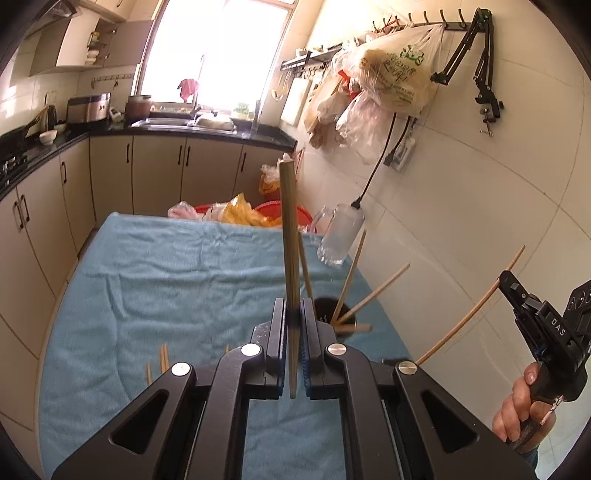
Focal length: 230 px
Which has the larger depth value, the dark utensil holder seen at (327, 308) or the spot at (153, 172)?
Answer:
spot at (153, 172)
Is the spot at (405, 365) nearer the camera than the tiled wall seen at (461, 206), or is it the reverse?
Answer:
spot at (405, 365)
Where along the depth axis is the blue cloth seen at (166, 280), counting from the camera (cm)? Digits only.
Answer:
39.2
What's the camera's distance to the spot at (244, 189) (cm)? Digits only.
Answer:
150.9
Tell me the distance between the dark utensil holder seen at (327, 308) and the blue cloth seen at (166, 280). I need it in cm. Digits only.
Answer:
30.8
In this picture, how far from the camera is the spot at (297, 158) (cm)? Digits only.
Answer:
134.5
Camera distance of the spot at (227, 146) (cm)? Digits only.
Answer:
129.4
